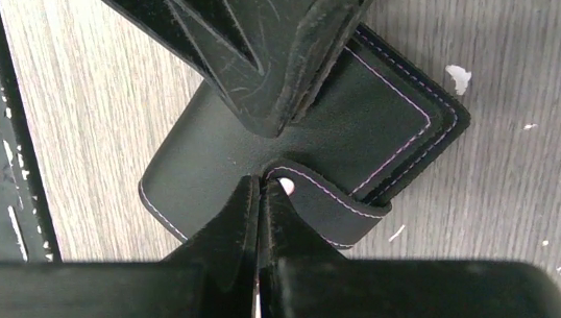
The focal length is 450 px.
How far are the surface at (294, 75) and the surface at (459, 205) from each other? ~0.099 m
Depth reading at the surface at (276, 177)? ~0.151 m
What's the length of the vector from the surface at (489, 114) to the surface at (276, 177)? ~0.073 m
For this image, determine the depth of the surface at (489, 114). ~0.149 m
